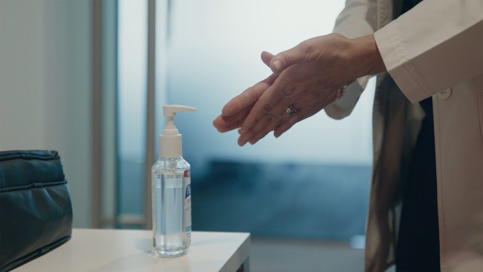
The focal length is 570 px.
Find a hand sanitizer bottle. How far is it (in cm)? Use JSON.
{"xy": [171, 191], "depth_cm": 67.2}
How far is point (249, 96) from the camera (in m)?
0.751
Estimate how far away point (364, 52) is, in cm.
69.4
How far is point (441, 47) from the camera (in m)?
0.633
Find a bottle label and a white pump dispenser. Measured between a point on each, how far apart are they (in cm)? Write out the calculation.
Bottle label: at (187, 205), depth ≈ 67.1 cm
White pump dispenser: at (171, 132), depth ≈ 66.7 cm
Offset across the image ≈ 8.8 cm
Depth offset = 67.1 - 66.7 = 0.4 cm
Distance = sqrt(offset across the image^2 + depth offset^2) = sqrt(8.8^2 + 0.4^2) = 8.8 cm
